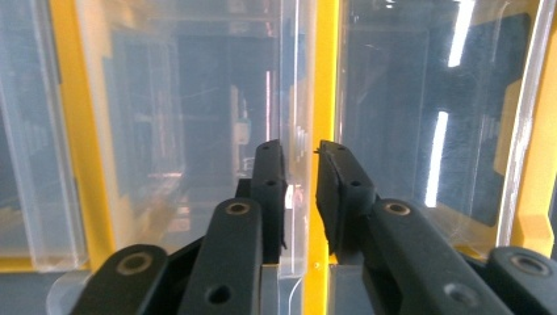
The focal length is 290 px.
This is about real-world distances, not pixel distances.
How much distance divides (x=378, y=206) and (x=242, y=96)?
131mm

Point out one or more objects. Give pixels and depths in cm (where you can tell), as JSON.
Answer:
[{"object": "drawer", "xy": [197, 131]}, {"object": "yellow divider", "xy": [322, 99], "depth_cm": 10.2}]

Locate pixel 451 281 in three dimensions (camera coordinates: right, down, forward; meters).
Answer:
(0.030, 0.022, 0.050)

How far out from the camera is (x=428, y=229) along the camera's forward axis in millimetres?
63

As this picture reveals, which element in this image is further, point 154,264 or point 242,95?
point 242,95

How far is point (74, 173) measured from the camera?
117 mm

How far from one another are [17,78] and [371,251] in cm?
13.3

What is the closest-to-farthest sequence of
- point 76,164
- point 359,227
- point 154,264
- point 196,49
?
point 154,264 < point 359,227 < point 76,164 < point 196,49

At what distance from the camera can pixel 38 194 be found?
0.374 ft

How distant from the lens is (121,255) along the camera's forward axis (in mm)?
60

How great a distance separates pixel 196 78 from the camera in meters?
0.178

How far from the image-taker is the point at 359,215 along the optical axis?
0.077 meters

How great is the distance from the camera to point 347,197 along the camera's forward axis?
0.248 feet

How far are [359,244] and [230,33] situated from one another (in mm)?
148

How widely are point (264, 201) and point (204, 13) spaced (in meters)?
0.142

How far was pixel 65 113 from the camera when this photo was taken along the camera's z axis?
0.112m

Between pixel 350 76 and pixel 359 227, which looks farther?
pixel 350 76

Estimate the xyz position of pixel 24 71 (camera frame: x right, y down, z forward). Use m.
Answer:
(-0.093, -0.031, 0.104)
